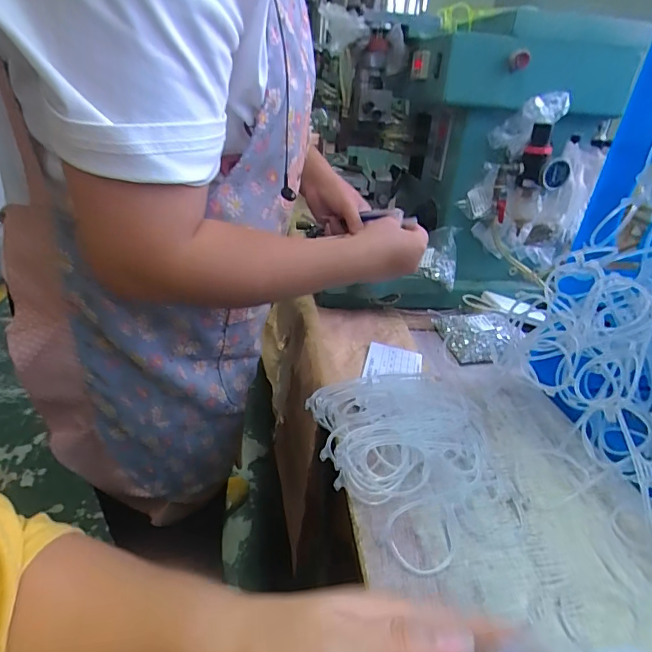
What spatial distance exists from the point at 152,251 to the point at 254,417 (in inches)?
46.53

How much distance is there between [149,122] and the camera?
0.288 m

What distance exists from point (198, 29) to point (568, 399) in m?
0.458

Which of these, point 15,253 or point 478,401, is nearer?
point 15,253

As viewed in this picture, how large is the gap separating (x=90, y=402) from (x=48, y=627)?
12.07 inches

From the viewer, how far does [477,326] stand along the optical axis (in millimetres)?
657

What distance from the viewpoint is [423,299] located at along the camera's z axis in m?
0.721

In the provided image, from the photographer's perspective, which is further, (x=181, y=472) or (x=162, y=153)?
(x=181, y=472)

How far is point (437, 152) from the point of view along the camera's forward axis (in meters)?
0.755

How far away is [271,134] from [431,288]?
37.2 cm

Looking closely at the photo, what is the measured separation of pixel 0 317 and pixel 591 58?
2300 millimetres

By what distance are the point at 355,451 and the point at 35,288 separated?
13.98 inches

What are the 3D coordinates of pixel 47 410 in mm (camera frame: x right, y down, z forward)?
(-322, 98, 514)

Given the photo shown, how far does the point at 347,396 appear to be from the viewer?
482mm

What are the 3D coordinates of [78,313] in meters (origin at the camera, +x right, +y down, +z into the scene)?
(-0.253, -0.013, 0.454)

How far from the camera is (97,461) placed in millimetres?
569

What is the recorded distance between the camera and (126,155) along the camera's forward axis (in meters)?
0.292

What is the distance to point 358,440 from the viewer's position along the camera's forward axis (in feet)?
1.371

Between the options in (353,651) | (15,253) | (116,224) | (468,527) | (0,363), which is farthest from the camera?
(0,363)

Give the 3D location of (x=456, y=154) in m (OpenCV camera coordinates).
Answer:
(0.204, -0.270, 0.699)

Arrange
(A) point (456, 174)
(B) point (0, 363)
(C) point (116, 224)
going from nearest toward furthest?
(C) point (116, 224) → (A) point (456, 174) → (B) point (0, 363)

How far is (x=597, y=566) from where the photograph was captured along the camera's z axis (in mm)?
363

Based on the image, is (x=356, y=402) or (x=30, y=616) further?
(x=356, y=402)
